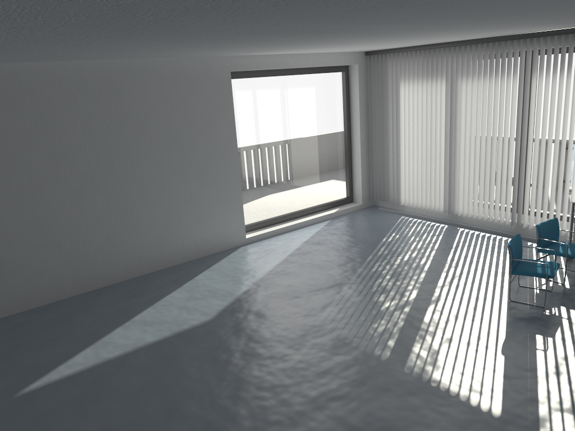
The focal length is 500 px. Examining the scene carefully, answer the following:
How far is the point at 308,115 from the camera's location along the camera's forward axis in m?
9.71

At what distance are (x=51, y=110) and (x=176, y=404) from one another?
13.9ft

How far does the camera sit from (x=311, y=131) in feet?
32.2

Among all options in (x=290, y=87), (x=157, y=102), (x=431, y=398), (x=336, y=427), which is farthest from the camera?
(x=290, y=87)

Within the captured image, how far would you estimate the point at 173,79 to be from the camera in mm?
7514

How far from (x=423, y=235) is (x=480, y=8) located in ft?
17.4

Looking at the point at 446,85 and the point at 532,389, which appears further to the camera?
the point at 446,85

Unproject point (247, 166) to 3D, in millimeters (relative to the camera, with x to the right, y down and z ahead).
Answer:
(-727, -889, 9013)

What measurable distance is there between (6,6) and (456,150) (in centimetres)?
782

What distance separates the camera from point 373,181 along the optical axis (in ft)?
34.9

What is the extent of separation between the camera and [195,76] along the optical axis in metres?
7.73

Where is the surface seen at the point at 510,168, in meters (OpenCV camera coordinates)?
(3.66, -0.78, 8.17)

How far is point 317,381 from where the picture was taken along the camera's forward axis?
4715 millimetres

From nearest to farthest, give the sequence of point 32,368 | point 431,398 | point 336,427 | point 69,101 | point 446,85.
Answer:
point 336,427 < point 431,398 < point 32,368 < point 69,101 < point 446,85

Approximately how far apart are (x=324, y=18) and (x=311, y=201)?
21.4 ft

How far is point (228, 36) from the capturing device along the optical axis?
4627 millimetres

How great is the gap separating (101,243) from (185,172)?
1672 millimetres

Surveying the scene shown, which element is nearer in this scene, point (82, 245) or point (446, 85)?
point (82, 245)

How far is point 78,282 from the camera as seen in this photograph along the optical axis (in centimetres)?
712

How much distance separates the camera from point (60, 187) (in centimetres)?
676

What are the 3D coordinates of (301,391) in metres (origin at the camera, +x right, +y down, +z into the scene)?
(0.13, 1.62, 4.58)

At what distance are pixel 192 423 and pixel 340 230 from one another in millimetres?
5504

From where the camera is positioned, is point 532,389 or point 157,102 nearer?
point 532,389
